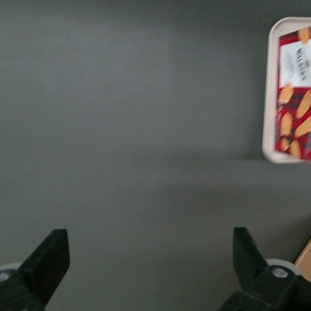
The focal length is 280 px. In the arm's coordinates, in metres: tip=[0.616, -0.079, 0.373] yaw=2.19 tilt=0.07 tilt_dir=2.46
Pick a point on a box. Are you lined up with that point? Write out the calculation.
Box: pixel (305, 105)
Where the gripper would land: (149, 139)
Gap right in the picture ≈ 0.254 m
Gap up in the picture ≈ 0.062 m
Picture right, in the arm's axes = (cos(yaw), sin(yaw)) = (cos(2.19), sin(2.19)) = (-0.580, 0.814)
Picture up, in the arm's axes = (-sin(yaw), cos(yaw)) = (-0.814, -0.580)
Move = gap right × picture right + gap up × picture up = 0.254 × (-0.580, 0.814) + 0.062 × (-0.814, -0.580) = (-0.198, 0.171) m
New position = tip + move = (0.616, -0.079) + (-0.198, 0.171) = (0.418, 0.092) m
Distance to move = √((-0.198)² + 0.171²) = 0.262 m
Lined up (within 0.02 m)? 0.262 ≥ 0.02, so no
